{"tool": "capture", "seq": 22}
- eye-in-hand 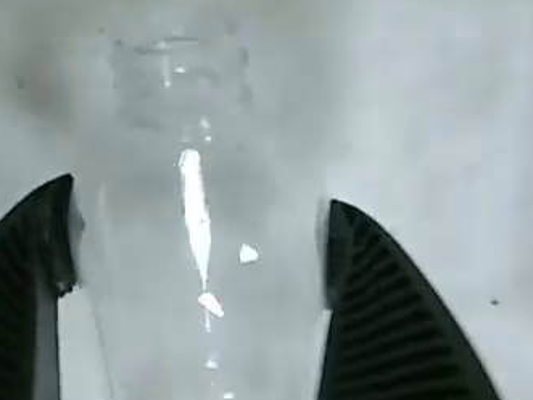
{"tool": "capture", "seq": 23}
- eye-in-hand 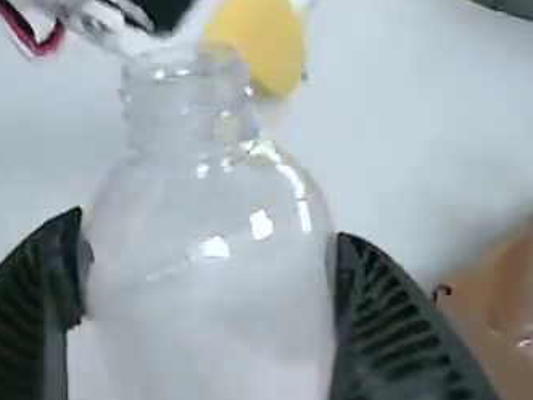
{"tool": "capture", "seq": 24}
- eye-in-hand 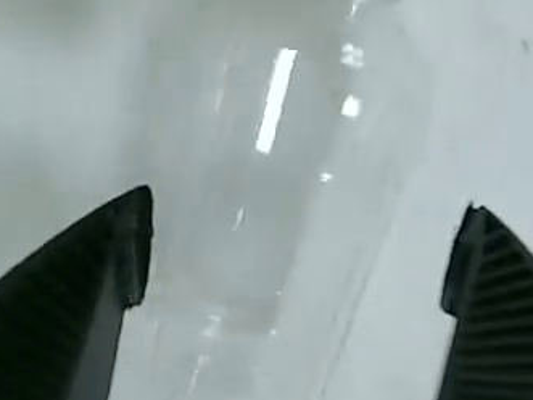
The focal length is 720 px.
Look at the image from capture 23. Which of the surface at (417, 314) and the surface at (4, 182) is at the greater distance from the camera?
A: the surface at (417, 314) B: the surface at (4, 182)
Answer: B: the surface at (4, 182)
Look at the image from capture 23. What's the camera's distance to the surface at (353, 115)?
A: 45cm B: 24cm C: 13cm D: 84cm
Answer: A: 45cm
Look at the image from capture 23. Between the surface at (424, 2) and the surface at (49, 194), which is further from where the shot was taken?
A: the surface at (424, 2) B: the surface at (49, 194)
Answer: A: the surface at (424, 2)
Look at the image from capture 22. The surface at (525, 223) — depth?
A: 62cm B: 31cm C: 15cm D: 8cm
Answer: C: 15cm
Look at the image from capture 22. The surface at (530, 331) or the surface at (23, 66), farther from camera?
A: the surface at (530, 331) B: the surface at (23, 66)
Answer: A: the surface at (530, 331)
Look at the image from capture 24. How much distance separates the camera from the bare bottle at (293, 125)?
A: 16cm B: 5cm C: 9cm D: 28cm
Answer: A: 16cm
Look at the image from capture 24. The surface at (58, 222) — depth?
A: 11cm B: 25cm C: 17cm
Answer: C: 17cm
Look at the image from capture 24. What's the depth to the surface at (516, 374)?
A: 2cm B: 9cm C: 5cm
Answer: B: 9cm
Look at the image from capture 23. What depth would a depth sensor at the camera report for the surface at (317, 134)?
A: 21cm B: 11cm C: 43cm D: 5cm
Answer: C: 43cm
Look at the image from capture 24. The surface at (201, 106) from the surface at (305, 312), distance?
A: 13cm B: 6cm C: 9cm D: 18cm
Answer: B: 6cm
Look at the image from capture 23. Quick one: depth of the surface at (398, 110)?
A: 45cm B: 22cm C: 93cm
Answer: A: 45cm
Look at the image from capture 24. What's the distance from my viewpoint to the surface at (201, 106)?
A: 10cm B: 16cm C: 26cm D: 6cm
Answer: B: 16cm
